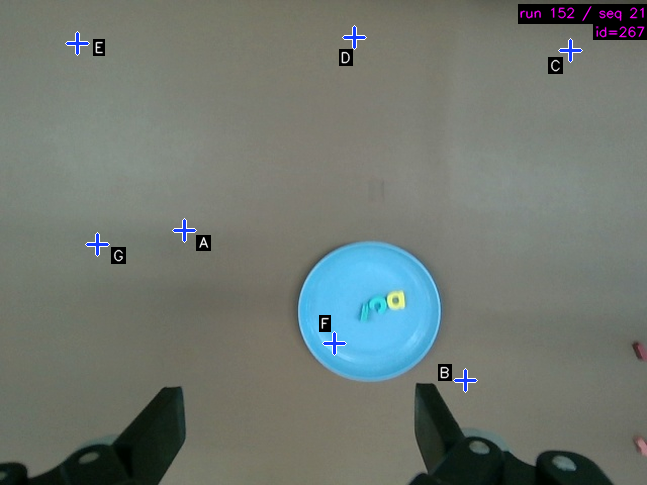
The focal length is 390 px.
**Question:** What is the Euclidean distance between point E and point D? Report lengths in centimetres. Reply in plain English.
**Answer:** I get 38 centimeters.

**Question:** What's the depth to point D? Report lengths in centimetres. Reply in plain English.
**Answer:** Close to 53 centimeters.

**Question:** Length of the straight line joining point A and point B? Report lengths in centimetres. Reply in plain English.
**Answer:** Just about 47 centimeters.

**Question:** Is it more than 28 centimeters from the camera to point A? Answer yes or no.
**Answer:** Yes

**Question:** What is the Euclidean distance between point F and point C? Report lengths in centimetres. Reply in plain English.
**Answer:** Roughly 52 centimeters.

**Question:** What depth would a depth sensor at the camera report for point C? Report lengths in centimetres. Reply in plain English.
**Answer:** Estimated at 52 centimeters.

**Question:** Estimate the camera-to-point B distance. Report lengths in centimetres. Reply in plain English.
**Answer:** Depth: 58 centimeters.

